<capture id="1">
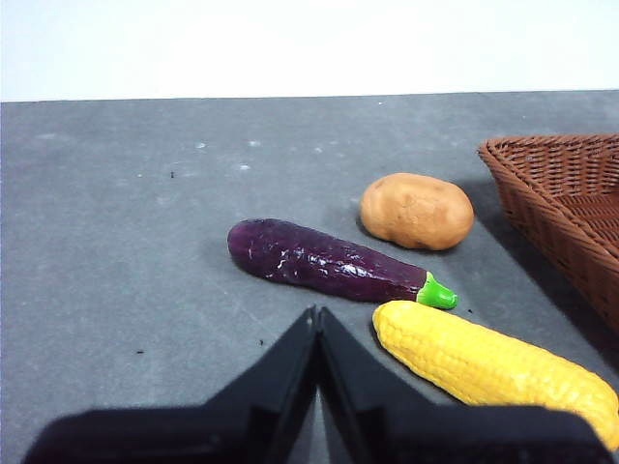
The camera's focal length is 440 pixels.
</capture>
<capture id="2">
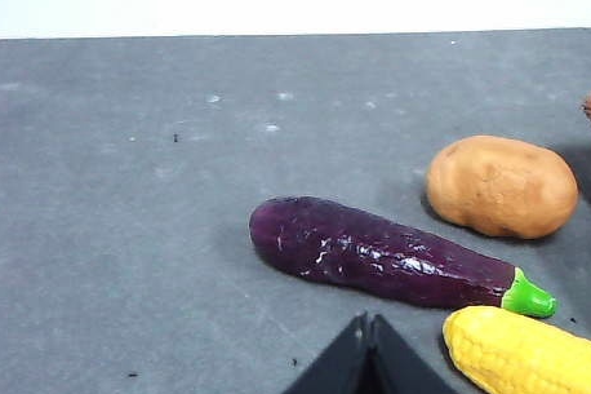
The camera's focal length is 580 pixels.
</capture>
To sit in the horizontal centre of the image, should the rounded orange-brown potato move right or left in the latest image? Left.
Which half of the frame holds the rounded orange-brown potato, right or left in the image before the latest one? Right.
